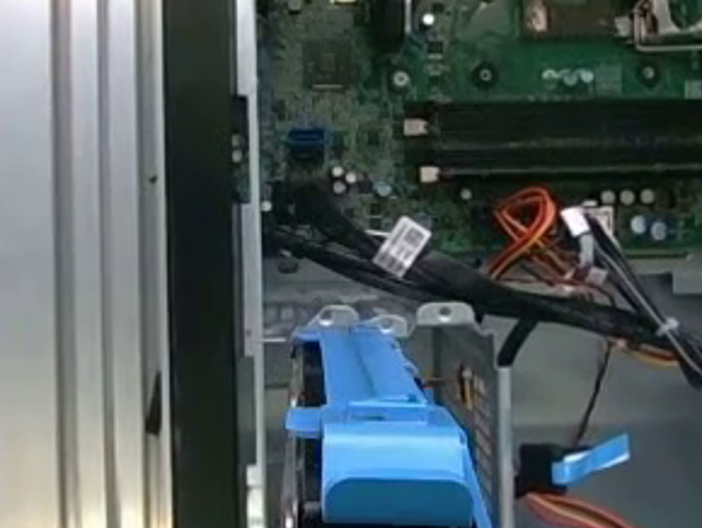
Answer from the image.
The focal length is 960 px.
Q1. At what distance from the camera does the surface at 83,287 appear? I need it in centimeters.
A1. 44.6cm

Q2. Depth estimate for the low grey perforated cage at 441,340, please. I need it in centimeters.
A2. 30.6cm

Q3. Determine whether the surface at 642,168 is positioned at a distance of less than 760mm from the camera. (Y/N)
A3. Y

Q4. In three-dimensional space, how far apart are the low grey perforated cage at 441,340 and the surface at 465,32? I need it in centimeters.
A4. 18.2cm

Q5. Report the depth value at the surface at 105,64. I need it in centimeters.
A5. 44.5cm

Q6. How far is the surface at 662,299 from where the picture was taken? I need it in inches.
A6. 17.9in

